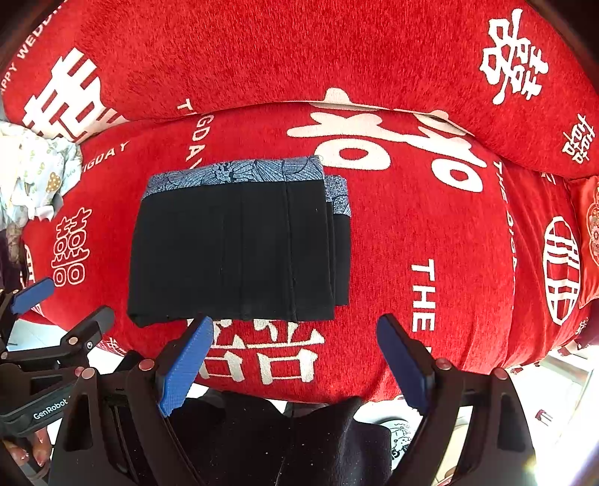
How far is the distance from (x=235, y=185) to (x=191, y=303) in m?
0.14

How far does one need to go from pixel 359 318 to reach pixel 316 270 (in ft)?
0.34

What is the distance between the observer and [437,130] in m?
0.32

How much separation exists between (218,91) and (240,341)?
0.37 metres

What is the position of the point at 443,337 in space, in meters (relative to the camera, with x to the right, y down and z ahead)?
(0.219, 0.122, 0.271)

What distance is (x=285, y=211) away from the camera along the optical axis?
242mm

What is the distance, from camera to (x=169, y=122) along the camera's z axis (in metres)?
0.34

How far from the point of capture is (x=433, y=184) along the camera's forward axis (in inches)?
11.73

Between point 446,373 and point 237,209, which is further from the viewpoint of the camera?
point 237,209

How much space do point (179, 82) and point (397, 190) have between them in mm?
372

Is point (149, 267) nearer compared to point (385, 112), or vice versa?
point (149, 267)

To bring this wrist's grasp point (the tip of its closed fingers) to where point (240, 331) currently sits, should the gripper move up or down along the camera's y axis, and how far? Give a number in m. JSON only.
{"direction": "down", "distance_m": 0.066}

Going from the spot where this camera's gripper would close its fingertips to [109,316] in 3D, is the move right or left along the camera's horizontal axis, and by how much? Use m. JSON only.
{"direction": "left", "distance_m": 0.127}

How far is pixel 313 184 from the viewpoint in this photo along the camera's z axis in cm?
24.0

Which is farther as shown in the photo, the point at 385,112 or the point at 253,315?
the point at 385,112

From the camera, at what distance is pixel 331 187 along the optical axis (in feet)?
0.86

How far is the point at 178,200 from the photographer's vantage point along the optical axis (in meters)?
0.25

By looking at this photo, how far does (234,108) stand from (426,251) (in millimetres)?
391

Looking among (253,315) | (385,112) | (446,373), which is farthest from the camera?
(385,112)

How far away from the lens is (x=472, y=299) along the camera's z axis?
10.72 inches

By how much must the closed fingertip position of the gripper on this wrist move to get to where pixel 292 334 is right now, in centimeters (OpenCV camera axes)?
(-0.4, 6.7, 15.6)

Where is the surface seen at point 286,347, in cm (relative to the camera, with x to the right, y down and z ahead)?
(-1.1, 12.4, 28.7)

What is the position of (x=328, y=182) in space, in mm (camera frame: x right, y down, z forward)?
(40, -86, 264)

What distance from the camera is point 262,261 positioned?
234mm

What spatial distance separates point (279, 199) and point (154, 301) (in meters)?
0.19

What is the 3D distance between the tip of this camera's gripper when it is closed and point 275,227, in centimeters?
13.0

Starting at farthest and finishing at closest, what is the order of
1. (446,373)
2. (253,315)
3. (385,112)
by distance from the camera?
(385,112), (253,315), (446,373)
